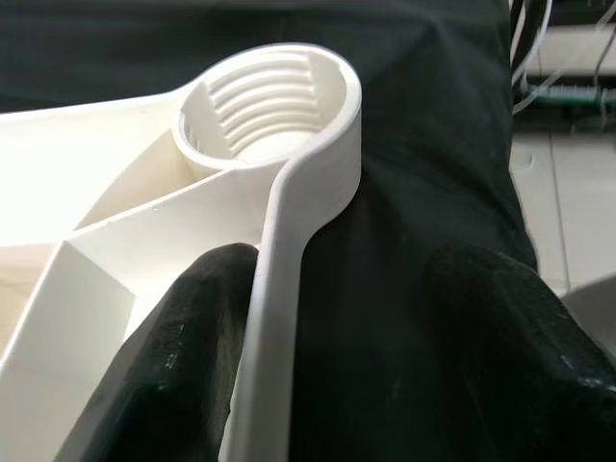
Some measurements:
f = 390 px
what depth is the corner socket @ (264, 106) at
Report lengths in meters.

0.139

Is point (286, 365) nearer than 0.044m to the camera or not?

nope

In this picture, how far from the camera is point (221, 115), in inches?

5.4

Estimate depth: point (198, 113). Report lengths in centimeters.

12.9

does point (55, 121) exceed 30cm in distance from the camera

nope

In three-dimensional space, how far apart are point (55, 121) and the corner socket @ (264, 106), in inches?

2.7

